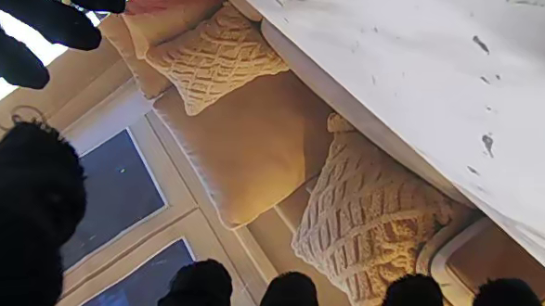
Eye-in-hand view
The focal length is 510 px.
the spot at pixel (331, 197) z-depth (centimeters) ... 61
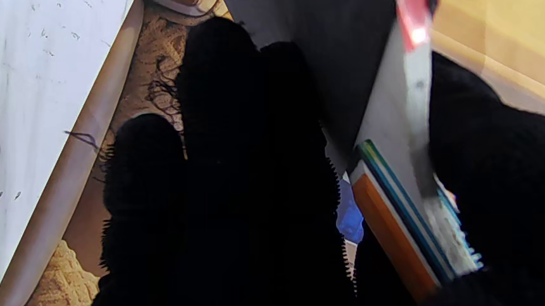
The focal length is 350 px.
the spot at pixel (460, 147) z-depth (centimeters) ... 7
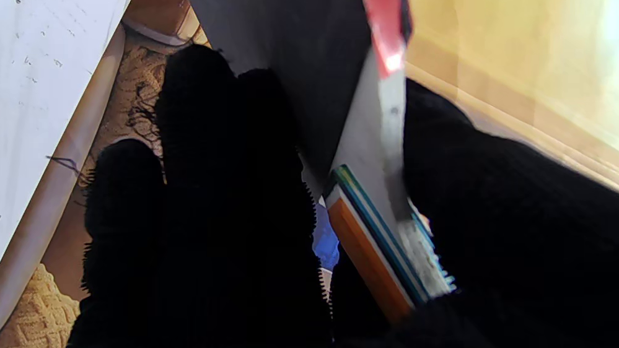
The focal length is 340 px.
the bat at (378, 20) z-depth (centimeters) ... 6
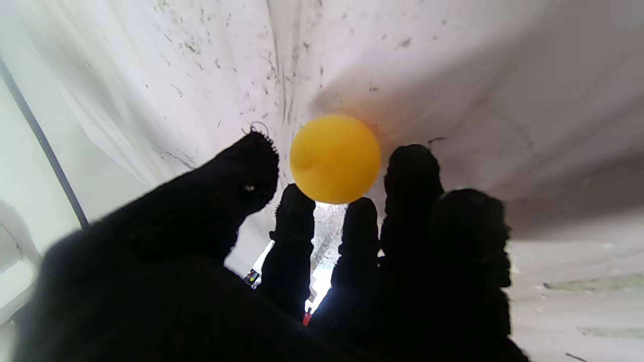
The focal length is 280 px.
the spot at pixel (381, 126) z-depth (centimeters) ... 12
